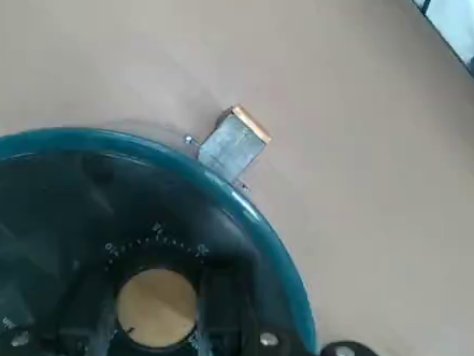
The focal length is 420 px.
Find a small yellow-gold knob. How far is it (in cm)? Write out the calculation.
Position in the image: (156, 308)
Edges: (157, 268), (157, 349)
Apparent span = 349 − 268 = 81 px
Real span ≈ 3.1 cm
Distance from the camera = focal length × real span ÷ apparent span = 420 × 3.1 ÷ 81 = 16.1 cm
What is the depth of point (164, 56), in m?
0.422
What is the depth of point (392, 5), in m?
0.425
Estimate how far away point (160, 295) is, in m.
0.153
